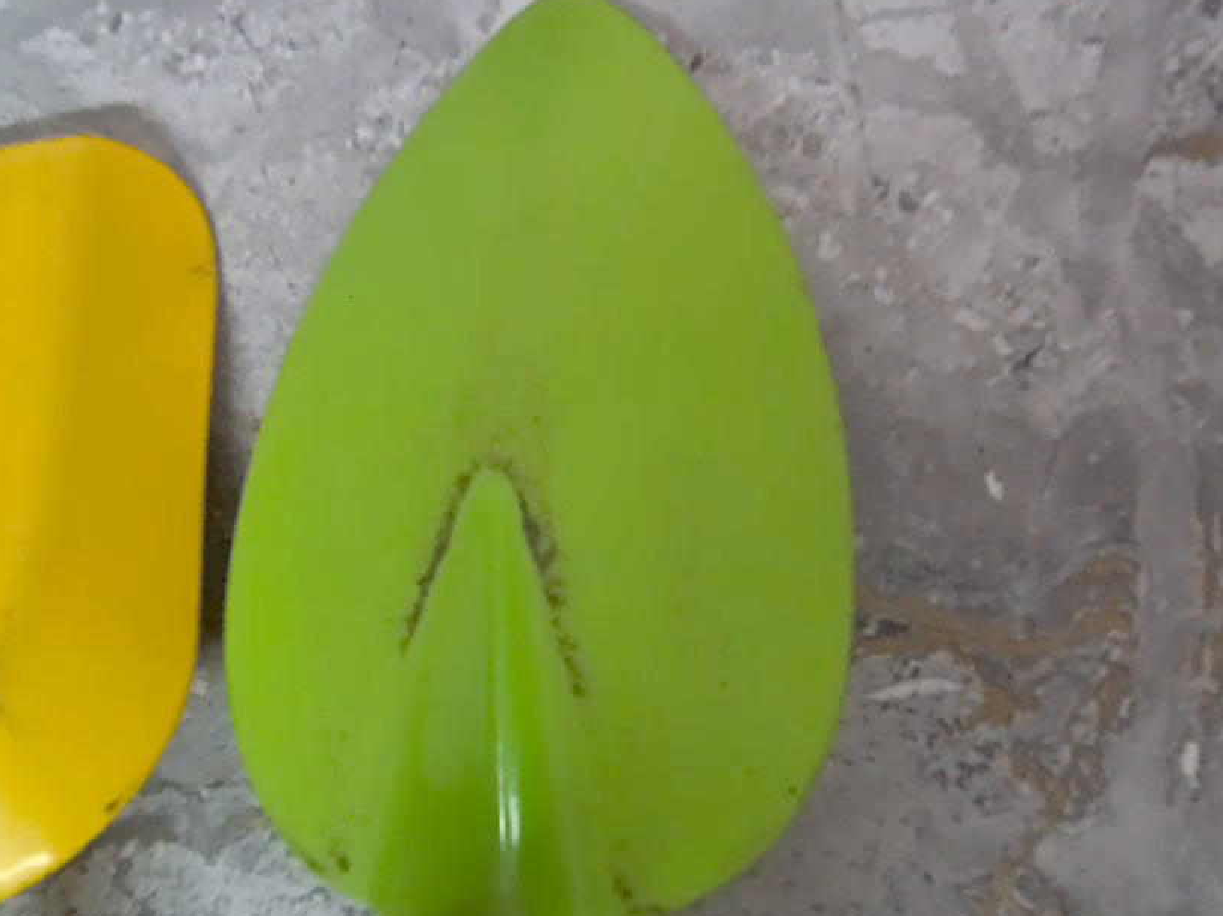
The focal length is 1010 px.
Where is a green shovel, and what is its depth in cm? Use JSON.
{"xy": [546, 519], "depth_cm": 10.6}
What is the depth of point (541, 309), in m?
0.11
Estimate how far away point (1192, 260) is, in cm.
11.8
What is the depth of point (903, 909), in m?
0.12
